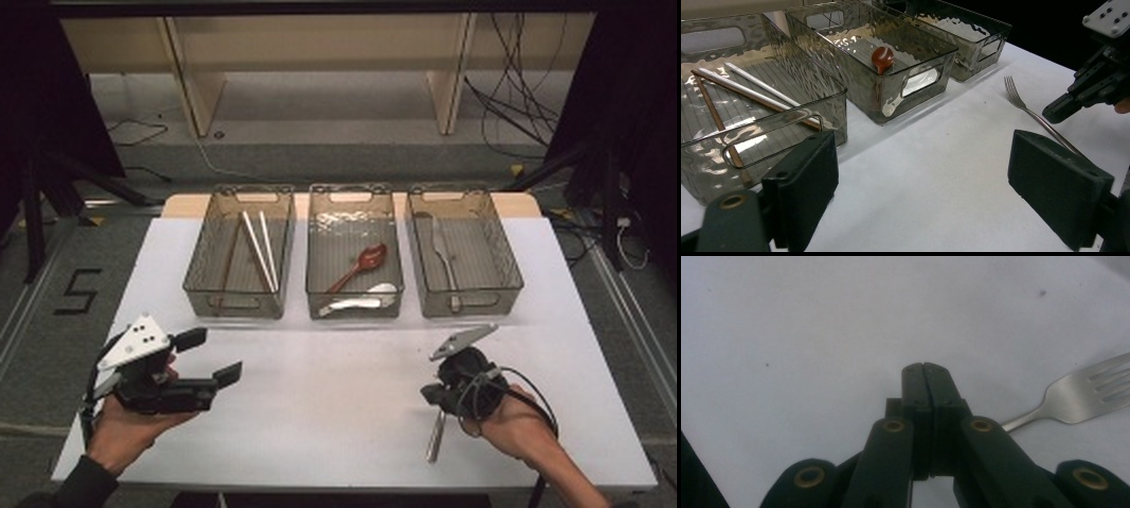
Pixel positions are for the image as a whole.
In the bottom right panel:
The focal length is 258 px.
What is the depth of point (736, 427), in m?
0.145
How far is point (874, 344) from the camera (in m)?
0.149
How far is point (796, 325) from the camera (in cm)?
15.7
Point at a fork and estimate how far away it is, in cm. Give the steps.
Position in the image: (1086, 391)
Endpoints: (1072, 373), (1088, 419)
Size in pixels = √((1088 - 1072)² + (419 - 373)²) = 49 px
Physical size ≈ 2.4 cm
Distance from the camera = focal length · physical size / size in pixels = 258 · 2.4 / 49 = 12.6 cm
